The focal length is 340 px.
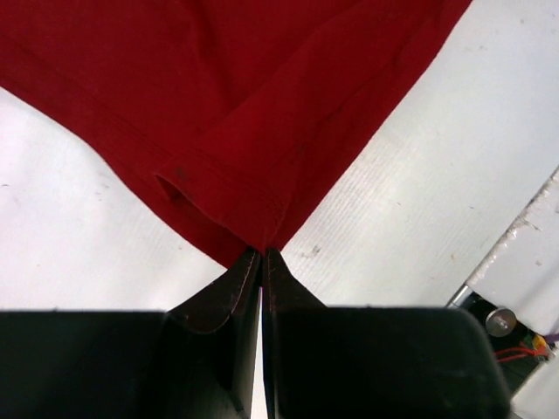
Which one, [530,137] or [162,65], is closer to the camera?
[162,65]

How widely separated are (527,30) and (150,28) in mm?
293

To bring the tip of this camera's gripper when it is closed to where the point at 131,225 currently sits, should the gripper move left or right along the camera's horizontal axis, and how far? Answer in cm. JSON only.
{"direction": "left", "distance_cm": 12.0}

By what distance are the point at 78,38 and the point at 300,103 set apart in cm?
17.7

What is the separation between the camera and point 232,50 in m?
0.25

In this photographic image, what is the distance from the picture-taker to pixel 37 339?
0.03 m

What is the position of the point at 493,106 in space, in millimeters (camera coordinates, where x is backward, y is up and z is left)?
(-280, 90, -180)

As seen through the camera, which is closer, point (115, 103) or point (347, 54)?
point (347, 54)

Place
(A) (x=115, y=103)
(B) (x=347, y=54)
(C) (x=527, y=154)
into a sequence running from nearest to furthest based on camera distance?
(B) (x=347, y=54) → (A) (x=115, y=103) → (C) (x=527, y=154)

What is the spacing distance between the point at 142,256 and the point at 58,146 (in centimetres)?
11.5

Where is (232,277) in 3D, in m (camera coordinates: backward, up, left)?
(-0.111, -0.020, 0.014)

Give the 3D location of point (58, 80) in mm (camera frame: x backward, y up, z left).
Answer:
(-264, 105, 170)

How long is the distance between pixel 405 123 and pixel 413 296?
158mm

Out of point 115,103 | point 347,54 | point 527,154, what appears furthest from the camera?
point 527,154

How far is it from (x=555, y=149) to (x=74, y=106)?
0.40 metres

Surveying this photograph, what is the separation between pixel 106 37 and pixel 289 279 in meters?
0.25

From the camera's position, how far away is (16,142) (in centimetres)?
27.8

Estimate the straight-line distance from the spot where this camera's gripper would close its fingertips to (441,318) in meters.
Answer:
0.12

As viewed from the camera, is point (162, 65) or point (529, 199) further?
point (529, 199)

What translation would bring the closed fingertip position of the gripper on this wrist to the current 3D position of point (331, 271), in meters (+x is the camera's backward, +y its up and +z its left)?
(-0.162, -0.034, -0.056)

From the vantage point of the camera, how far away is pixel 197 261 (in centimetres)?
30.6

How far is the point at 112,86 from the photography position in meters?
0.26

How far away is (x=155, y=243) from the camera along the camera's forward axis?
301mm

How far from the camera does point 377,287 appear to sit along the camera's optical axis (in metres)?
0.32

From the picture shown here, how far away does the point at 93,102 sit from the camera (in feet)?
0.87

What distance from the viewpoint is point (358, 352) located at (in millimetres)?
33

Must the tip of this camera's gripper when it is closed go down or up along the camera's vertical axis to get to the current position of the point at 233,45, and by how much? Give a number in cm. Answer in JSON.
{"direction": "up", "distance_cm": 14.3}
